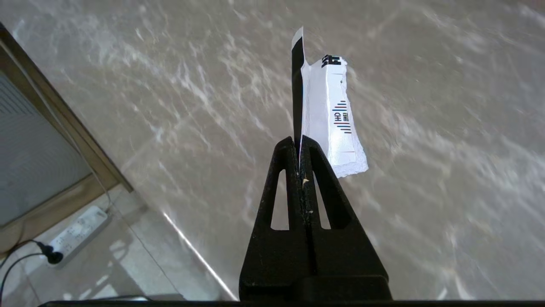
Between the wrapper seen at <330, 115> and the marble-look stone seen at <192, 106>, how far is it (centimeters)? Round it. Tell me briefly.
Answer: Just about 14 cm.
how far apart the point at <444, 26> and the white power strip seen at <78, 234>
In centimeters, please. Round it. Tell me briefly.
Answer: approx 116 cm
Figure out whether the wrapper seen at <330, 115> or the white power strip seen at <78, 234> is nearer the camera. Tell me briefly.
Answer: The wrapper, I think.
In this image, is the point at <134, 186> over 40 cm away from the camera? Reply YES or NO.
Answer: NO
